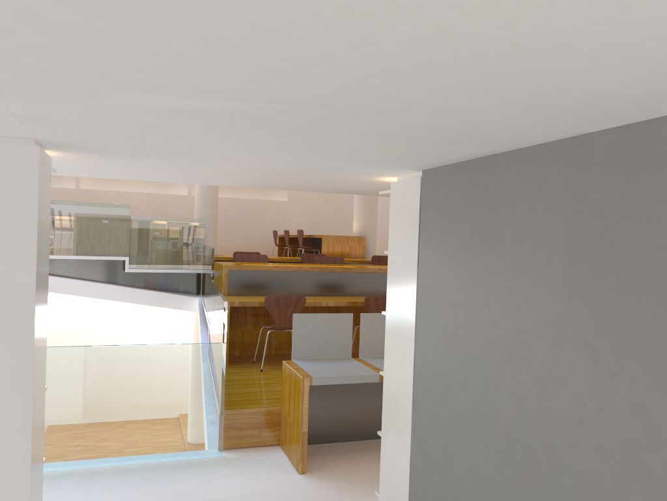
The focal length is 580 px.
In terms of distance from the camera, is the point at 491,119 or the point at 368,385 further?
the point at 368,385

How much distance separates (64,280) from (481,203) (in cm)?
730

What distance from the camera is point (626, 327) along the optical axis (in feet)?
5.20

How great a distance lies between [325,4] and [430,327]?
6.43 ft

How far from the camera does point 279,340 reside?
6.03 m

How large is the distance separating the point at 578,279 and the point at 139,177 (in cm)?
275

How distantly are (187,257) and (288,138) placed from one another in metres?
7.10

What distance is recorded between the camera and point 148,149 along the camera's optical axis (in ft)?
7.89

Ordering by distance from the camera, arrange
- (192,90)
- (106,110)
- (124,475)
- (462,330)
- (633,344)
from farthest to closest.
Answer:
(124,475)
(462,330)
(106,110)
(633,344)
(192,90)

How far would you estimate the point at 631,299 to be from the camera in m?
1.57

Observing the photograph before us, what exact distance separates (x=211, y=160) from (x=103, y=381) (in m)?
1.80

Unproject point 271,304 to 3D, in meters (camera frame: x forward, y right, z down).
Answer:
(5.23, -0.56, 0.49)

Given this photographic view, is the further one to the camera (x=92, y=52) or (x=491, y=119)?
(x=491, y=119)

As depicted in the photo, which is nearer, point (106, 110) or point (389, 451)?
point (106, 110)

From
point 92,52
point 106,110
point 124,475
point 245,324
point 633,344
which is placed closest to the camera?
point 92,52

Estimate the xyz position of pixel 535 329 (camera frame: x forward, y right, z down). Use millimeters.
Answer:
(1939, 679, 266)

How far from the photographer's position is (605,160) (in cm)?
167

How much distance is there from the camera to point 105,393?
3636mm

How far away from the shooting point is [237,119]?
172cm

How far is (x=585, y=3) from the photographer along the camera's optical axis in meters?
0.83

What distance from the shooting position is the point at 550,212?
1889 millimetres

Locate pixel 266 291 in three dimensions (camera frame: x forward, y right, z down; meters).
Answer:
(6.02, -0.70, 0.43)

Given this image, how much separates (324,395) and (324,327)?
489mm
